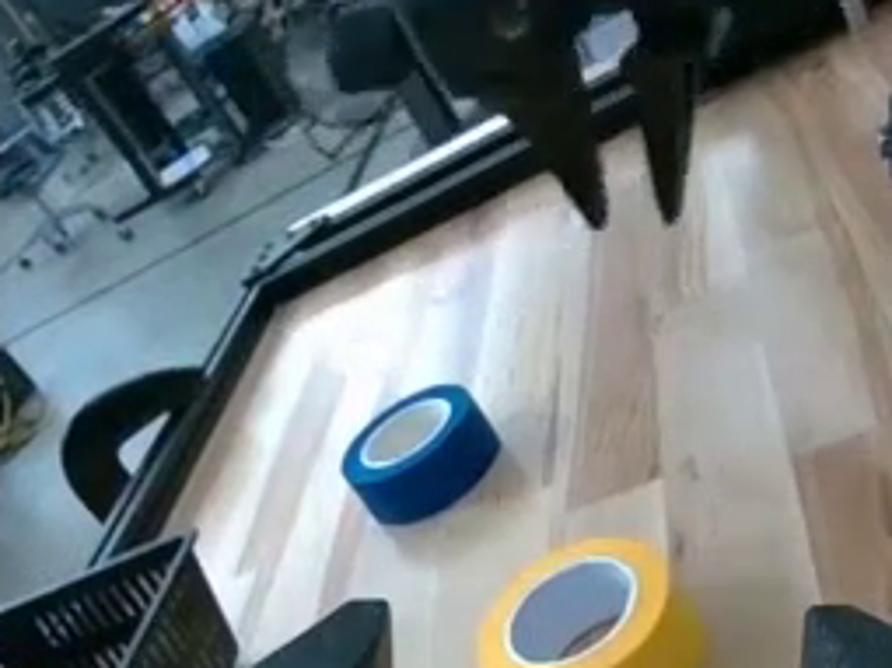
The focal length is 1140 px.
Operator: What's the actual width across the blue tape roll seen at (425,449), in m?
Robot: From the image, the width of the blue tape roll seen at (425,449) is estimated at 0.058 m.
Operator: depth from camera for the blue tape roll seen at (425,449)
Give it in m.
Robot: In this image, the depth of the blue tape roll seen at (425,449) is roughly 0.447 m.
